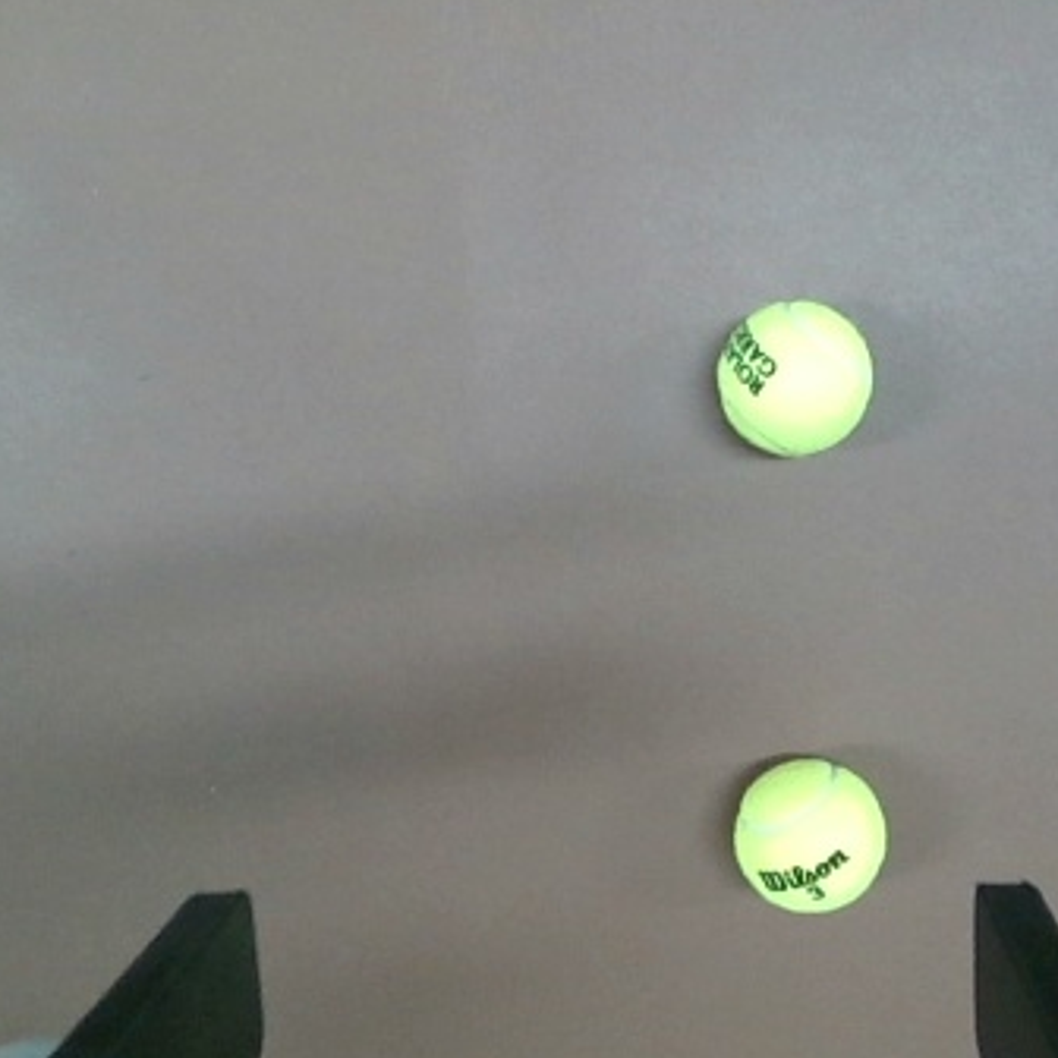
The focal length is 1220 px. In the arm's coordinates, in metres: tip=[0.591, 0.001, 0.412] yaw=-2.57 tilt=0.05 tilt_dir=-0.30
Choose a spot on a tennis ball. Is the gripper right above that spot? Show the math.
Tennis ball: pixel (798, 363)
Spot straight below the gripper: (695, 523)
Offset right in the picture ≈ 0.045 m
Offset up in the picture ≈ 0.074 m
Picture right, in the arm's axes = (cos(yaw), sin(yaw)) = (cos(-2.57), sin(-2.57)) = (-0.841, -0.541)
Picture up, in the arm's axes = (-sin(yaw), cos(yaw)) = (0.541, -0.841)
Move = offset right * picture right + offset up * picture up = 0.045 * (-0.841, -0.541) + 0.074 * (0.541, -0.841) = (0.002, -0.087) m
Target = tip + move = (0.591, 0.001) + (0.002, -0.087) = (0.593, -0.086) m
Length of the move = sqrt(0.002^2 + (-0.087)^2) = 0.087 m
Lined up (within 0.02 m)? 0.087 >= 0.02, so no
